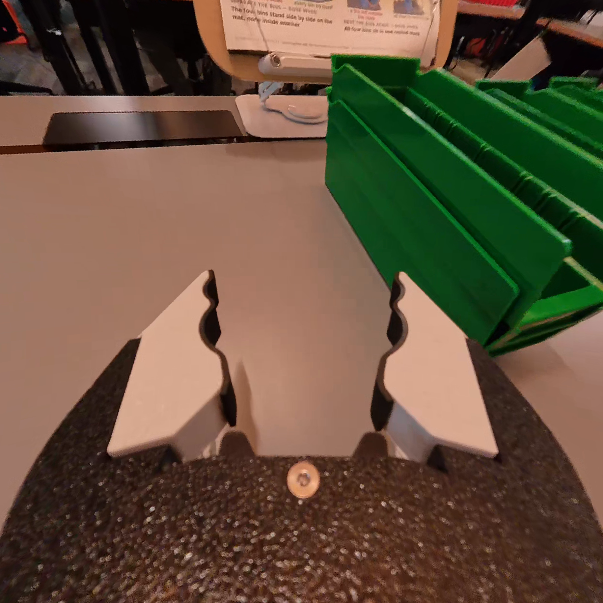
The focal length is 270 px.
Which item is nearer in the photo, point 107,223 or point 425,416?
point 425,416

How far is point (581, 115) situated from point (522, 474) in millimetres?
506

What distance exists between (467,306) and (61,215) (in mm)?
376

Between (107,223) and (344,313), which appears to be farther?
(107,223)

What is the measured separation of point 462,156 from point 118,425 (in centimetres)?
19.7

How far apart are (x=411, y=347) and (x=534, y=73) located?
12.417 feet

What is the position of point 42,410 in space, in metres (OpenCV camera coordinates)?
(-0.163, 0.069, 0.172)

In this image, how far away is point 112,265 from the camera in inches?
9.58

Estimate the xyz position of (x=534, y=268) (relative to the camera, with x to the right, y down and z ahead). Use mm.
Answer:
(113, -16, 125)

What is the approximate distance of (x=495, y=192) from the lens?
135mm

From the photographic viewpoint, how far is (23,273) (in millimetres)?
229

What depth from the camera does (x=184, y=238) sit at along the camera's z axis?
0.892 ft

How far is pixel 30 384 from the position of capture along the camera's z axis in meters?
0.180

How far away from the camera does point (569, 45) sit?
7.238 ft

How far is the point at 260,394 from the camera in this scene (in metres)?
0.192

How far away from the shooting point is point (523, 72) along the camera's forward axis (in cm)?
241.4

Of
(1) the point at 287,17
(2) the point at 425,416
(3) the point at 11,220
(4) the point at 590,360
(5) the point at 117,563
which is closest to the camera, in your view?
(5) the point at 117,563

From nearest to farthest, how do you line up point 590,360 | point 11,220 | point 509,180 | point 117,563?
point 117,563, point 509,180, point 590,360, point 11,220

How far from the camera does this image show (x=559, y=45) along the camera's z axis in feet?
7.361

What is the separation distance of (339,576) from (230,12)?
428 millimetres

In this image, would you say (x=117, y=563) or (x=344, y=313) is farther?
(x=344, y=313)

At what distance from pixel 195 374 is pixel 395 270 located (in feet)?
0.680

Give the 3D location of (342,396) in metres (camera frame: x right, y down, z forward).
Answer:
(0.031, 0.070, 0.196)
